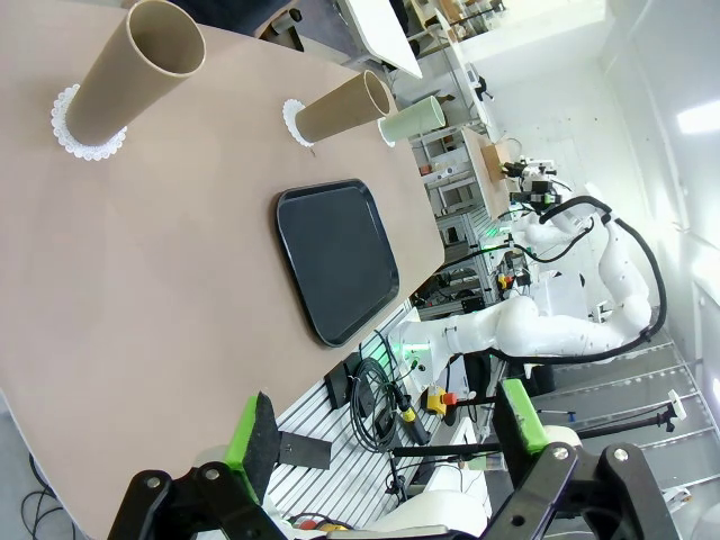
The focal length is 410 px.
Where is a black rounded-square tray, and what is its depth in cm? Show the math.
Pixel: (331, 231)
Opposite edges: (314, 186), (363, 323)
Size in pixels = √((363 − 314)² + (323 − 186)²) = 145 px
Actual size ≈ 26.4 cm
Distance = focal length × actual size ÷ size in pixels = 410 × 26.4 ÷ 145 = 74.6 cm
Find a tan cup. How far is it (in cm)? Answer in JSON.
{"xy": [124, 66], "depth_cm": 26.1}
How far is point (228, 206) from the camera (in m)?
0.527
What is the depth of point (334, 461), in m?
0.811
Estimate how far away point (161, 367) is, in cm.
39.1
